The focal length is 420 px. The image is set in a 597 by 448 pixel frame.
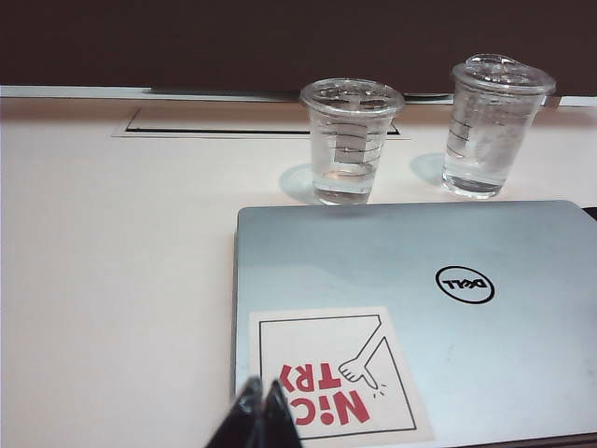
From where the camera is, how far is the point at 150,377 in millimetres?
253

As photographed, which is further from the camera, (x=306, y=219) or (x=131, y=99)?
(x=131, y=99)

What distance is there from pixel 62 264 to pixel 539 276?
14.33 inches

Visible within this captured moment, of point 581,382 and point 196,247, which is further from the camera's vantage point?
point 196,247

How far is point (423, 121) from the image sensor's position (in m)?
0.648

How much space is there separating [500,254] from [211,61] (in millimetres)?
493

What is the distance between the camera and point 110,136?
0.542 m

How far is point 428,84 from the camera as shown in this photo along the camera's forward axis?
684 mm

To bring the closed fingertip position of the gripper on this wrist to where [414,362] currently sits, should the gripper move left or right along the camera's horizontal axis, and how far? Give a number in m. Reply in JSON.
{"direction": "right", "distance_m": 0.072}

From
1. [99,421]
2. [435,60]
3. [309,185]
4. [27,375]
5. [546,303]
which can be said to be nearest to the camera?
[99,421]

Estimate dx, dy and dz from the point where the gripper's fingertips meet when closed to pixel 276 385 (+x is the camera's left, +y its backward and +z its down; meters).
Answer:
(0.007, -0.131, 0.047)

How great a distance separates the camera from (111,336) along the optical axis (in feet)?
0.910

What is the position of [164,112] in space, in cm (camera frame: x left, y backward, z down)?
(20.9, -62.7, -16.6)

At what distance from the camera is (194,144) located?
538mm

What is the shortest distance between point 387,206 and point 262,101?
38.1 cm

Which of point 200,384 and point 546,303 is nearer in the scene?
point 200,384

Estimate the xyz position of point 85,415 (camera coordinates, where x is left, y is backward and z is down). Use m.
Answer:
(0.120, -0.231, 0.104)

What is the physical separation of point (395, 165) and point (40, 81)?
53.2 centimetres

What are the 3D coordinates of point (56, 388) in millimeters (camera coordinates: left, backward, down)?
(143, -244, 94)

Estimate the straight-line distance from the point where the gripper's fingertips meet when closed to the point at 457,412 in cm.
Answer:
16.6

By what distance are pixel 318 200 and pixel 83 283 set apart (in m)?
0.225

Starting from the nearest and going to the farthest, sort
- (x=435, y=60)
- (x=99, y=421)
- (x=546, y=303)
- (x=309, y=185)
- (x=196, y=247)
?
(x=99, y=421), (x=546, y=303), (x=196, y=247), (x=309, y=185), (x=435, y=60)

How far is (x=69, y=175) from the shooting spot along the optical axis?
0.452m

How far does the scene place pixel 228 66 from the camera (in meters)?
0.637

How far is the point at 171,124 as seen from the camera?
23.20 inches

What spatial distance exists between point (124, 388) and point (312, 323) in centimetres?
11.6

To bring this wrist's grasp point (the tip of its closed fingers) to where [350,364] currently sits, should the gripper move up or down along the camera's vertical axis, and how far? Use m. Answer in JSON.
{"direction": "down", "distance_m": 0.042}
